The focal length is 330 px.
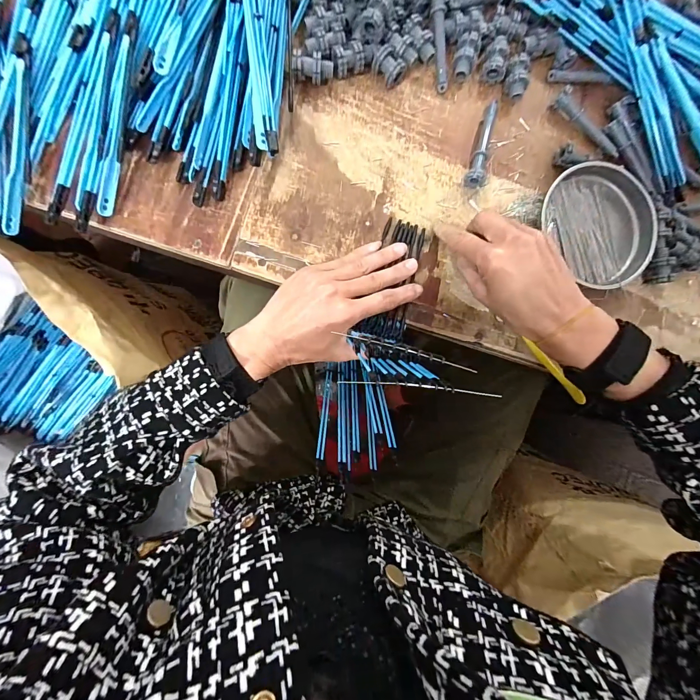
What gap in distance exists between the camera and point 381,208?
334mm

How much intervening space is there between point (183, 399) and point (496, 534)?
0.519 metres

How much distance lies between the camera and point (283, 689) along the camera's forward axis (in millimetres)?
149

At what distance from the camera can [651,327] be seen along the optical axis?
1.239 feet

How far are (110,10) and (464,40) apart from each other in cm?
32.4

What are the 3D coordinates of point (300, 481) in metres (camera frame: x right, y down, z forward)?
(-0.064, 0.170, 0.424)

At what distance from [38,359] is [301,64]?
0.597 meters

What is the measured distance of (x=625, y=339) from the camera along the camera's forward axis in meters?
0.256

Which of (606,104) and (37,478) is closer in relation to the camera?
(37,478)

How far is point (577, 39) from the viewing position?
0.343 metres

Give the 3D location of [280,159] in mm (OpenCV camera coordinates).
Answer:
(-68, -186, 321)

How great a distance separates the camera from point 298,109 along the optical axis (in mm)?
324

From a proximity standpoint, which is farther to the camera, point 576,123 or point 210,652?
point 576,123

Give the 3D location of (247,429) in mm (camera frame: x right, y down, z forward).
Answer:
(-130, 101, 417)

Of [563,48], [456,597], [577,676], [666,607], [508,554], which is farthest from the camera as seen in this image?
[508,554]

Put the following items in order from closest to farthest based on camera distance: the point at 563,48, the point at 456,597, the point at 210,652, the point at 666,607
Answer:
1. the point at 210,652
2. the point at 456,597
3. the point at 666,607
4. the point at 563,48

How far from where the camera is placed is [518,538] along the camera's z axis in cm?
50.2

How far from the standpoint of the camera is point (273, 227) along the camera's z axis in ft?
1.045

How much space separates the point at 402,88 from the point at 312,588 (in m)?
0.507

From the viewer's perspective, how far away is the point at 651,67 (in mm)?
338

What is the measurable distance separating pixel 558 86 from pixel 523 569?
23.33 inches

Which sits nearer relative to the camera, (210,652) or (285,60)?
(210,652)

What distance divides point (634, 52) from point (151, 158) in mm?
489
